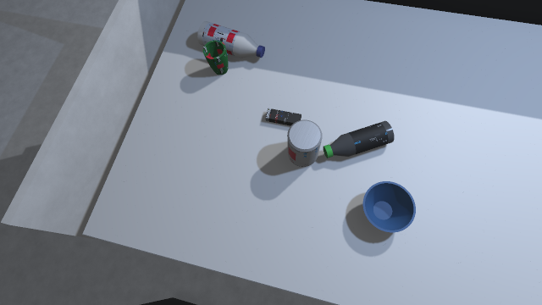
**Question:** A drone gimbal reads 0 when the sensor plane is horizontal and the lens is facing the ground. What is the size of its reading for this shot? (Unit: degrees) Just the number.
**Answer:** 21

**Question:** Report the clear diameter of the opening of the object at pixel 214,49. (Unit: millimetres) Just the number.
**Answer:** 48

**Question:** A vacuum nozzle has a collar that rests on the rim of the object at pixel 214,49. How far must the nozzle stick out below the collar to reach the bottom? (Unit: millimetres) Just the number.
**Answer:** 77

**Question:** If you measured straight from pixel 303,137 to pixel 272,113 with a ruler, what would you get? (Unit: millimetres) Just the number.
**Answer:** 156

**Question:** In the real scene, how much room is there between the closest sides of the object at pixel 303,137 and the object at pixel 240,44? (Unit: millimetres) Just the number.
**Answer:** 246

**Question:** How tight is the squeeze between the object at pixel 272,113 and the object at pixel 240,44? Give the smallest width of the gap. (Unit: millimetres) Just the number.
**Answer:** 149

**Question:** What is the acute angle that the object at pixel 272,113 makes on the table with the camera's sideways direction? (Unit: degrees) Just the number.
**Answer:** 13

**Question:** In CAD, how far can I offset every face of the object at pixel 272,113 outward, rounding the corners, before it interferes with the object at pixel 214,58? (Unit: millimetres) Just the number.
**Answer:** 163

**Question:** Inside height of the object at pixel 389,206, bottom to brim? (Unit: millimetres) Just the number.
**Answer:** 49

